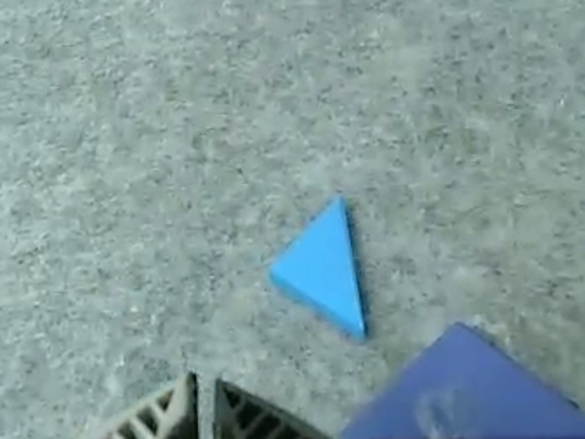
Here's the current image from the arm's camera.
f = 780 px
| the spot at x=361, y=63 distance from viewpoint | 28 cm |
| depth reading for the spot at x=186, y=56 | 29 cm |
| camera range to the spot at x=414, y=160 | 25 cm |
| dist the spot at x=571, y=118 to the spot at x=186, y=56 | 13 cm |
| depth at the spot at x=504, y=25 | 28 cm |
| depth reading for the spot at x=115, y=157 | 26 cm |
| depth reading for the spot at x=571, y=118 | 25 cm |
